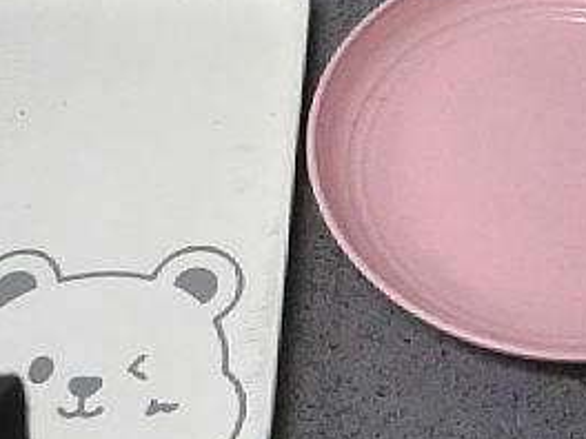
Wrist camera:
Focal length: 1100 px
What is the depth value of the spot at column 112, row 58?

49.6 cm

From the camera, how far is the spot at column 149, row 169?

45.8 cm

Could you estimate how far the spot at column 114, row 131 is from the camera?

47.2 cm

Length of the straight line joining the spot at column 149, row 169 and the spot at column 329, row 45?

9.9 cm

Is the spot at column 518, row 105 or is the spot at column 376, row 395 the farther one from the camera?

the spot at column 518, row 105

